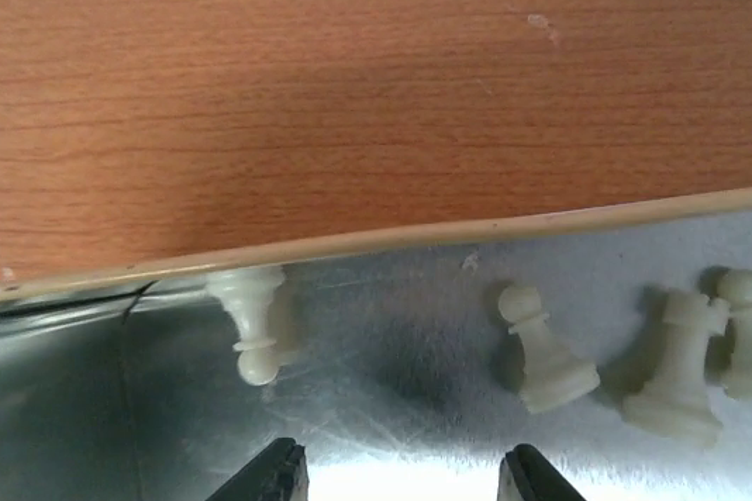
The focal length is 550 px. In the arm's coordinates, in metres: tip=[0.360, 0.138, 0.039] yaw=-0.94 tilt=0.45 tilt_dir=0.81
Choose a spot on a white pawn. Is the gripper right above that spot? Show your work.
White pawn: at (559, 377)
Going straight down, the gripper lands at: (419, 424)
Offset right in the picture ≈ 0.029 m
Offset up in the picture ≈ 0.012 m
Picture right, in the arm's axes = (cos(yaw), sin(yaw)) = (cos(-0.94), sin(-0.94)) = (0.590, -0.808)
Picture up, in the arm's axes = (-sin(yaw), cos(yaw)) = (0.808, 0.590)
Move = offset right × picture right + offset up × picture up = 0.029 × (0.590, -0.808) + 0.012 × (0.808, 0.590) = (0.027, -0.016) m
Target = tip + move = (0.360, 0.138) + (0.027, -0.016) = (0.387, 0.122) m
Length of the move = √(0.027² + (-0.016)²) = 0.031 m
Lined up (within 0.02 m)? 0.031 ≥ 0.02, so no
